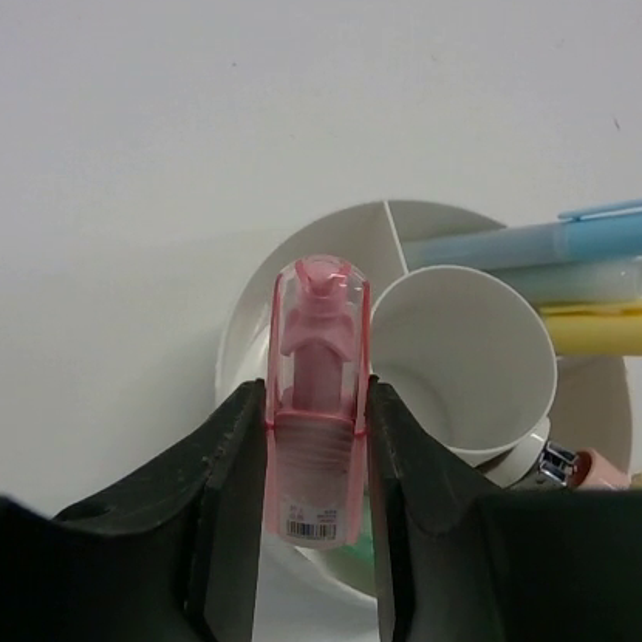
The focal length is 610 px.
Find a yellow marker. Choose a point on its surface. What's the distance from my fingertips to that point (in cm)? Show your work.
Where the fingertips would meet: pixel (316, 399), depth ≈ 14.9 cm
Yellow marker: pixel (639, 327), depth ≈ 20.2 cm
Forward = object depth - fingertip depth = 20.2 - 14.9 = 5.3 cm
Right of the fingertips ≈ 10.5 cm
Down from the fingertips ≈ -1.7 cm
Straight-line distance = √(forward² + right² + down²) = √(5.3² + 10.5² + (-1.7)²) = 11.9 cm
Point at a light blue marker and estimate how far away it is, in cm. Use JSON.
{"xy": [636, 226], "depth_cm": 19.8}
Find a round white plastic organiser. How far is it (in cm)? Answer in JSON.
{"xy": [364, 234], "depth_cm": 23.8}
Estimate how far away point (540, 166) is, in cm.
38.6
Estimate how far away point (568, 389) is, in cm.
23.1
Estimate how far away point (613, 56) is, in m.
0.445
